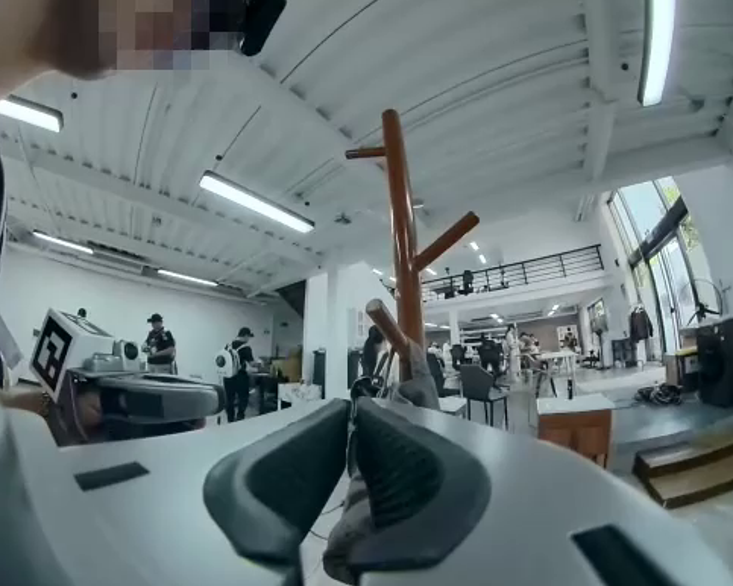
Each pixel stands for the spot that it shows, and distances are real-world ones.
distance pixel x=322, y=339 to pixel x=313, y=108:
3.08 m
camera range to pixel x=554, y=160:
1.64 m
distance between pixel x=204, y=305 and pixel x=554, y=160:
5.98 m
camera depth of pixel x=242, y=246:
3.32 m
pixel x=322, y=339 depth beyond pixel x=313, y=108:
2.29 m
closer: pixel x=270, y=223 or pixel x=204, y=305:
pixel x=270, y=223
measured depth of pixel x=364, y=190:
2.23 m
